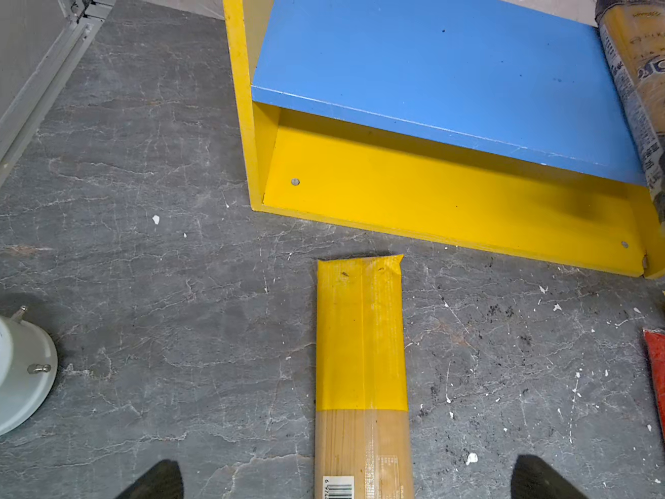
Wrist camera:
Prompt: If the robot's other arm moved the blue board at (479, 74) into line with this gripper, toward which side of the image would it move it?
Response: Left

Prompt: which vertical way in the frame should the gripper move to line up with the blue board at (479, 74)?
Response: Up

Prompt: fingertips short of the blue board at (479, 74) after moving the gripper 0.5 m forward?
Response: No

